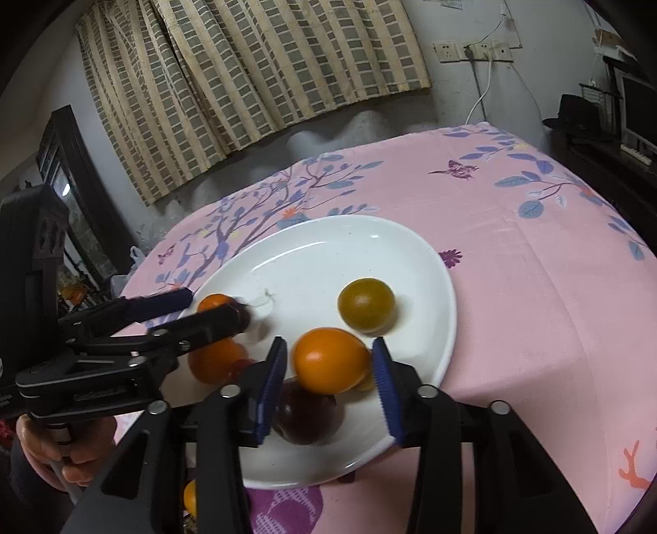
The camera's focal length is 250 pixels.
Depth of the checked beige-and-grey curtain near (246,74) from the viewer? Report lengths in m. No need to be exact.
Answer:
0.62
Estimate the camera's range to the round orange fruit near (332,360). Report lengths in m. No need to be exact.
Answer:
0.10
Give me the range from the camera to the soft pink tablecloth near (533,287). Report lengths in m. No need to be exact.
Answer:
0.14
Determine whether the spot at pixel (424,305) or the dark purple plum-like fruit near (306,416) is closer to the camera.
Answer:
dark purple plum-like fruit near (306,416)
Which has the larger distance to the camera, the spot at pixel (401,226) or the greenish-yellow round fruit near (366,303)?
Answer:
spot at pixel (401,226)
What's the distance from my viewpoint to the spot at pixel (349,63)? Report lengths in m. No need to be exact.
Answer:
0.56
